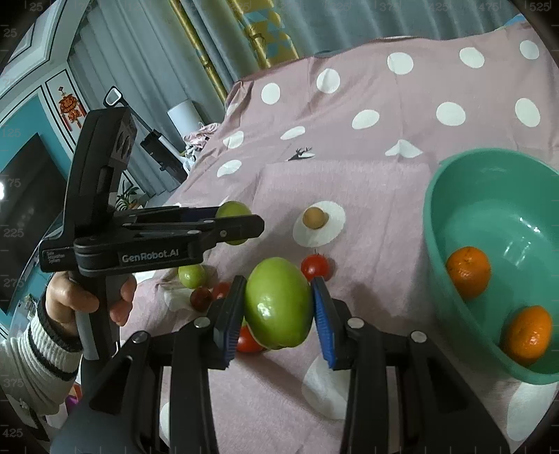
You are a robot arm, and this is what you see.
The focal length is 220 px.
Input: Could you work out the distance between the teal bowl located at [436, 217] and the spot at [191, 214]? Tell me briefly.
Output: I'd say 0.214 meters.
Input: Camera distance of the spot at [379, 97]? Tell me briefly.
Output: It's 0.393 meters away.
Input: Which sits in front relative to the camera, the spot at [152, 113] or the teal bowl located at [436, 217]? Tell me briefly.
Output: That's the teal bowl located at [436, 217].
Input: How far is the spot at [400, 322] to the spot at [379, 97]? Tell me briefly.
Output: It's about 0.482 meters.
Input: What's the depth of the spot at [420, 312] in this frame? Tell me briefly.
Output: The depth is 0.120 meters.
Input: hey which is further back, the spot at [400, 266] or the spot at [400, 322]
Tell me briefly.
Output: The spot at [400, 266], by depth.
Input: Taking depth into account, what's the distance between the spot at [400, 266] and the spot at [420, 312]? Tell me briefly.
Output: About 0.042 meters.
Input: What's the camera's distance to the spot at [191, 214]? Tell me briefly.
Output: Somewhere near 0.189 meters.
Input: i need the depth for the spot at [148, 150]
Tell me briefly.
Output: About 1.191 meters.
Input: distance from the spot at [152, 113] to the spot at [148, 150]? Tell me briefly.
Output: Best guess: 0.391 meters.
